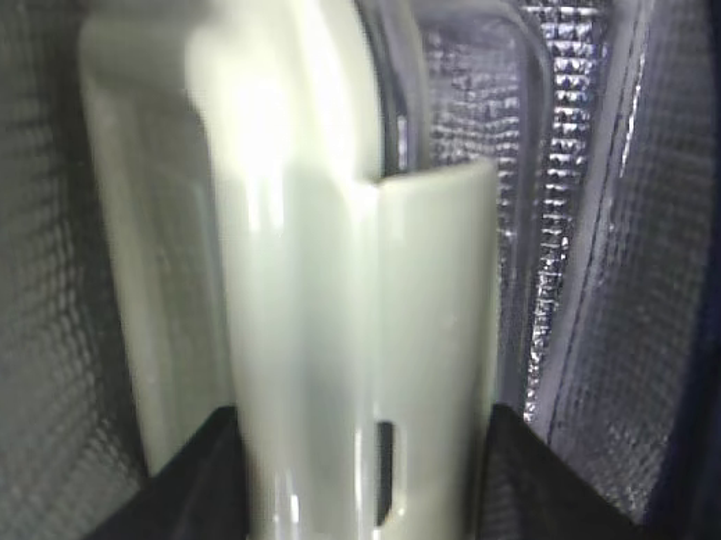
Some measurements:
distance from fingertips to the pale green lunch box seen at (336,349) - 3.4 cm
